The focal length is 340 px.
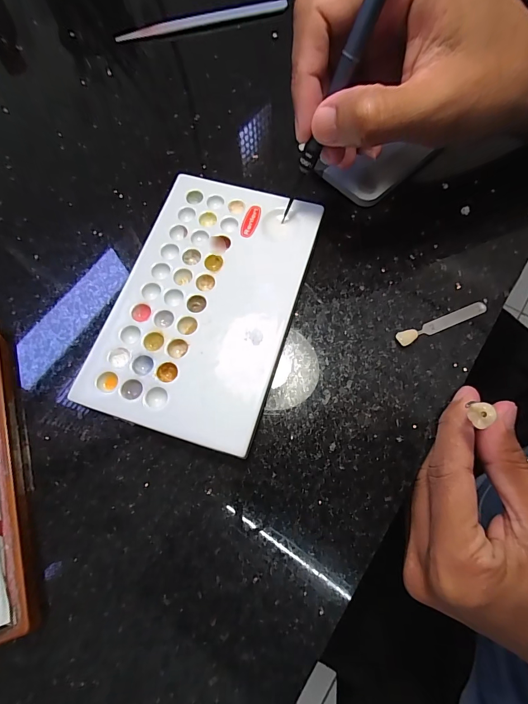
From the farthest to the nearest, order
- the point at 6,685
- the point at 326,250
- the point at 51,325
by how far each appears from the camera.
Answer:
the point at 51,325 > the point at 326,250 > the point at 6,685

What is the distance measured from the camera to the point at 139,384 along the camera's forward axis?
16.9 cm

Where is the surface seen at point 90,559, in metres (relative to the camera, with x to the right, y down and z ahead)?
(-0.079, 0.095, 0.147)

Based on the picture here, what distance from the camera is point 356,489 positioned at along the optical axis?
6.12 inches

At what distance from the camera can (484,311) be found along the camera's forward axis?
0.622 ft

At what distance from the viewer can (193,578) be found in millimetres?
143

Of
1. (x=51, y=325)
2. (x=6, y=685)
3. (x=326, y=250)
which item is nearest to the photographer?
(x=6, y=685)

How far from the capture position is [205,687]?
0.416 ft

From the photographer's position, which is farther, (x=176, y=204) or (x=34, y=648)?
(x=176, y=204)

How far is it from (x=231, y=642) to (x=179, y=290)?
17.0 centimetres

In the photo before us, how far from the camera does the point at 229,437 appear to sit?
0.157 meters

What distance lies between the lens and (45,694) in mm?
127

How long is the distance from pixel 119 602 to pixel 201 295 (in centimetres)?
15.2

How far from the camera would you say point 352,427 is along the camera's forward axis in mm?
168

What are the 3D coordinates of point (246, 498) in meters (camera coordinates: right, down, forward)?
(-0.008, 0.070, 0.155)

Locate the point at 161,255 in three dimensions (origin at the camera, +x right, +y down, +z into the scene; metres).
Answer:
(-0.059, -0.054, 0.200)

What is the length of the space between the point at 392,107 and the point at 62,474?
0.221 metres

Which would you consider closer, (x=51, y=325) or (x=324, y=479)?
(x=324, y=479)

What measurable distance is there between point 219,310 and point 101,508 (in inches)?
4.49

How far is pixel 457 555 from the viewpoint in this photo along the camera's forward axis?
12.7 centimetres

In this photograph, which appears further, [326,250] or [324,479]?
[326,250]

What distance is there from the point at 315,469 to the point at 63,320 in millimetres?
208

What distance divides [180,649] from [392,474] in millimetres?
121
